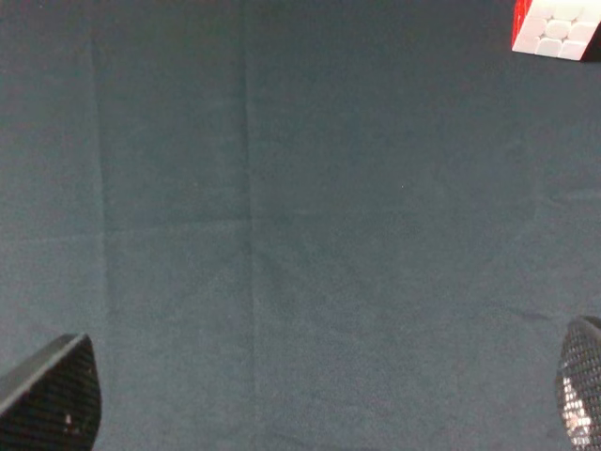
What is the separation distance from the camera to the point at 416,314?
0.372 metres

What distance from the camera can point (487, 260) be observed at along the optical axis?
390 millimetres

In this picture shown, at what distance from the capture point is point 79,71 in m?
0.491

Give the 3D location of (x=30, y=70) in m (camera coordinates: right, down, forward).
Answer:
(-0.231, -0.130, 0.494)

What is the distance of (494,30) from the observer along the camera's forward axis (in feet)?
1.621

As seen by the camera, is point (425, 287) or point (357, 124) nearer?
point (425, 287)

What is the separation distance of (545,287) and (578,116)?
15.3 cm

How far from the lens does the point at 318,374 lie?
0.355 meters

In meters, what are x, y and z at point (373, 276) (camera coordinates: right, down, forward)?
(0.050, 0.036, 0.387)

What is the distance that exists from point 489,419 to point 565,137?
0.740 feet

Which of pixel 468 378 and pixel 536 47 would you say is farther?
pixel 536 47

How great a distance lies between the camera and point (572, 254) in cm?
39.0

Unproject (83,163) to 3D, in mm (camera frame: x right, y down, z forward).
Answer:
(-168, -46, 445)

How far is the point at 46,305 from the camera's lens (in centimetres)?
38.5

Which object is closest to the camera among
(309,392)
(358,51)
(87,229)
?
(309,392)

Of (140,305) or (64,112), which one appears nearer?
(140,305)

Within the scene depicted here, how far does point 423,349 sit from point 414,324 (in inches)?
0.67

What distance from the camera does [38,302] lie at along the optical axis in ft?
1.269

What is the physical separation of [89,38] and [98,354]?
0.951 ft

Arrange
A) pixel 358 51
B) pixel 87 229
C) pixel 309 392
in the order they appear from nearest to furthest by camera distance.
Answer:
pixel 309 392, pixel 87 229, pixel 358 51

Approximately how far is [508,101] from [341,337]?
0.781 feet

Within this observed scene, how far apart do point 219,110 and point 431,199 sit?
7.28 inches

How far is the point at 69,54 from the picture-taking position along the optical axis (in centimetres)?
50.1
